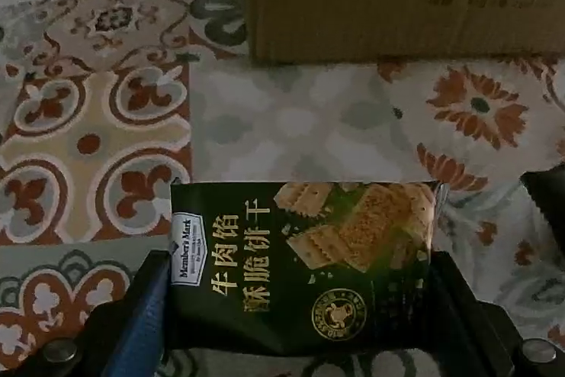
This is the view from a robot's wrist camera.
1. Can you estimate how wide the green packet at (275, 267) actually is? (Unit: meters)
Just about 0.043m.
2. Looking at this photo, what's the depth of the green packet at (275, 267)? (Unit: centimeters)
Roughly 11.0cm from the viewpoint.
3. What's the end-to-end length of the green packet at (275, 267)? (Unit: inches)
I'd say 2.5in.
